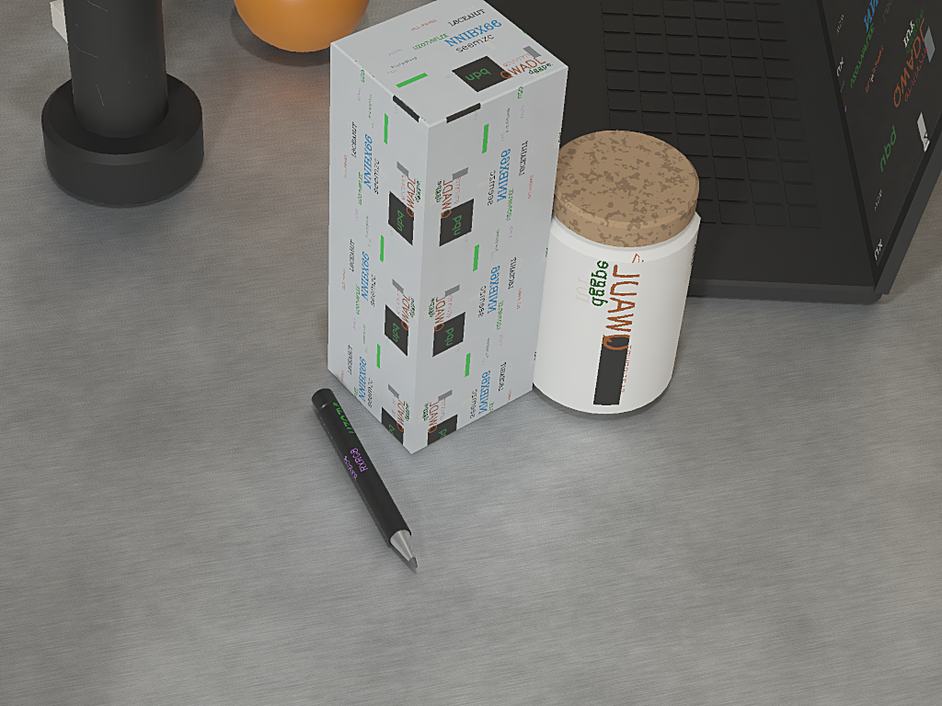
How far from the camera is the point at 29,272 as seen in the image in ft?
3.39

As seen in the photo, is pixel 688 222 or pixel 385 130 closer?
pixel 385 130

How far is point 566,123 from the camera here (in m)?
1.13

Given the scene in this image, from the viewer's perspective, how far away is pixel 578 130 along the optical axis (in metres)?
1.12

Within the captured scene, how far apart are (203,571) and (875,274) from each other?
0.39m

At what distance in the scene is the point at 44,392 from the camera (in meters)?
0.97

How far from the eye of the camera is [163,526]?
91.9 cm

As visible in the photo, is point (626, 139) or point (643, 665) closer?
point (643, 665)

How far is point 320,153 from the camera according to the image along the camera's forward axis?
111.6cm

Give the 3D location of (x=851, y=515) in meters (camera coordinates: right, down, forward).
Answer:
(0.182, 0.078, 0.947)

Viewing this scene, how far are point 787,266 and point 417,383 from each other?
0.788ft

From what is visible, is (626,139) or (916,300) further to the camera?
(916,300)

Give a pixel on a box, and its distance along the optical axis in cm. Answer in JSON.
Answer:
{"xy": [440, 213], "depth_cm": 85.7}

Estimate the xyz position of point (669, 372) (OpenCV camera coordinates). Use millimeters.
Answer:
(99, 10, 986)

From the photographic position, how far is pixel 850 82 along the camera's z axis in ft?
3.72

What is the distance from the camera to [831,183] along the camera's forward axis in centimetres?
110.4

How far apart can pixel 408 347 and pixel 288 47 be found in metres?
0.31

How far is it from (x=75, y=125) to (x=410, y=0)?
256mm
